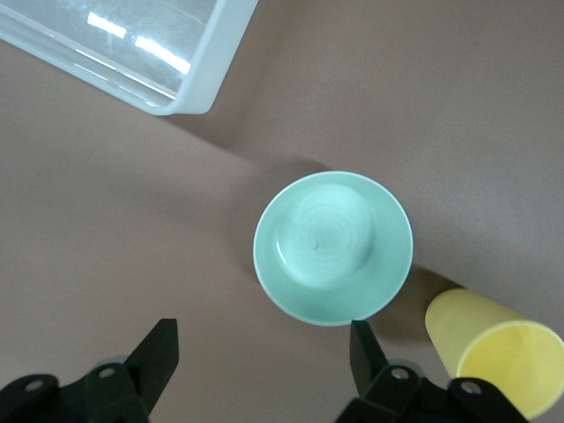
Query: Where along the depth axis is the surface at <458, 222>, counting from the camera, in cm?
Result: 29.8 cm.
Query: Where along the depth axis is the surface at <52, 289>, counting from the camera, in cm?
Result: 31.0 cm.
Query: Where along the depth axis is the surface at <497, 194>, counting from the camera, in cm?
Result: 29.3 cm.
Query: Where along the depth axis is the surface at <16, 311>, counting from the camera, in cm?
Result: 31.4 cm.
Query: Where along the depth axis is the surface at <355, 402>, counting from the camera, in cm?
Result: 8.8 cm.
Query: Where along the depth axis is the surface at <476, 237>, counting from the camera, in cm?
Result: 30.0 cm.
